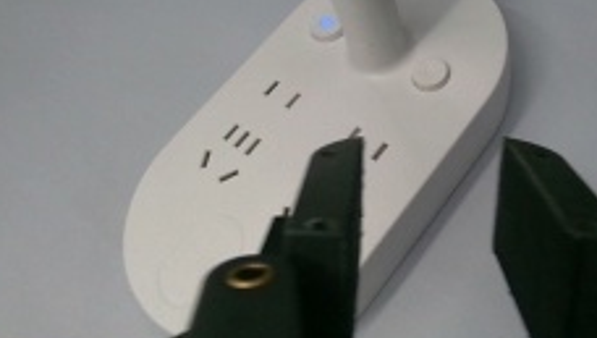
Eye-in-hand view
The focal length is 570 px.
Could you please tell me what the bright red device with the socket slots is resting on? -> The device is white, not red; it's on a plain greyish surface.
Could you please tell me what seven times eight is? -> Fifty-six.
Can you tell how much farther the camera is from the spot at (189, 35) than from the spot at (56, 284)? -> 0.047 meters
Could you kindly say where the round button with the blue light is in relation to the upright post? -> It is right next to the base of the post, on its left side.
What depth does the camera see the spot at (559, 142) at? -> 0.212 meters
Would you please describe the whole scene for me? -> A white, rounded device with socket slots and two round buttons lies on a plain greyish surface, with a white post rising from one end. Dark gripper fingers reach into the view from the bottom and right, partly covering the device.
